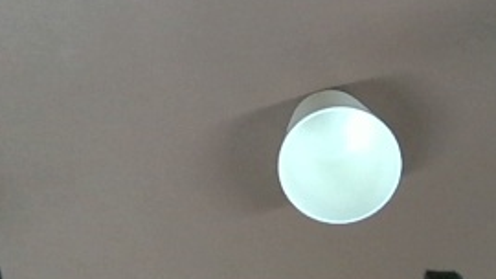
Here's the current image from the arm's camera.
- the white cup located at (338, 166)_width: 8 centimeters.
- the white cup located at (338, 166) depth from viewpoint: 44 centimeters.
